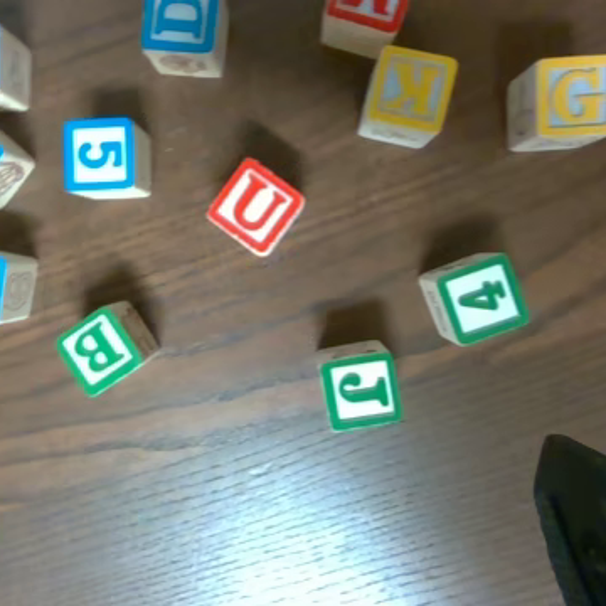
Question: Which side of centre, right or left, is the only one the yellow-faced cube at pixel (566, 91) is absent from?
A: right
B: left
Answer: B

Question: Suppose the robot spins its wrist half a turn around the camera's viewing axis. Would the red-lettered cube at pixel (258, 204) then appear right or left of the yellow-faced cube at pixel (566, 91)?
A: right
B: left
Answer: A

